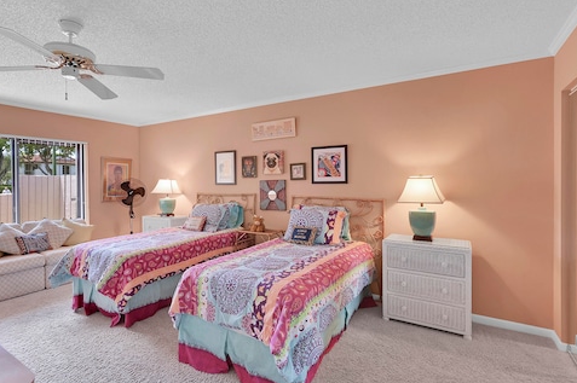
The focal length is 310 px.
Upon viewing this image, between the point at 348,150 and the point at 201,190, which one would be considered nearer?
the point at 348,150

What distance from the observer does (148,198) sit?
592 cm

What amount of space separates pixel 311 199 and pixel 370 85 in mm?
1614

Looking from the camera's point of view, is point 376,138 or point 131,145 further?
point 131,145

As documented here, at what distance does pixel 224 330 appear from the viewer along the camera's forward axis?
2.34 meters

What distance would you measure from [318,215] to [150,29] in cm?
253

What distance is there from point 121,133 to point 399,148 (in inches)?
196

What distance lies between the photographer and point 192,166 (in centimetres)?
534

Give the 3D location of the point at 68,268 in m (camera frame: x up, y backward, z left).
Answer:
(-0.86, -3.25, 2.47)

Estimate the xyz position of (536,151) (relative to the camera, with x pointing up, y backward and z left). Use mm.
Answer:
(379, -3157, -2277)

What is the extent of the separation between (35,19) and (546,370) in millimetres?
4587

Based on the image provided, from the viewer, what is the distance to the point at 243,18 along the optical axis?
224 cm

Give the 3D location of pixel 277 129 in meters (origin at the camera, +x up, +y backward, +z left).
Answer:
(0.89, -4.47, 0.18)

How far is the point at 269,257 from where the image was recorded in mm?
2918

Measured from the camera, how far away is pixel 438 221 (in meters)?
3.56

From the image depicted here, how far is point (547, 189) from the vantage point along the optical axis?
314 centimetres

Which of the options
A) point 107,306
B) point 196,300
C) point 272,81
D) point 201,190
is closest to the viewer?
point 196,300

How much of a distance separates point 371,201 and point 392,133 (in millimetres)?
827

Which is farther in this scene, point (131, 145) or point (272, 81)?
point (131, 145)

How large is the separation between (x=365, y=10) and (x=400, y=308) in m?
2.72

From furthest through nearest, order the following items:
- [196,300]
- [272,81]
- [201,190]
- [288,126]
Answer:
[201,190] > [288,126] > [272,81] > [196,300]

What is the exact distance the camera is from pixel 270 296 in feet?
7.01

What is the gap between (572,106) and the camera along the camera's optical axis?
281cm
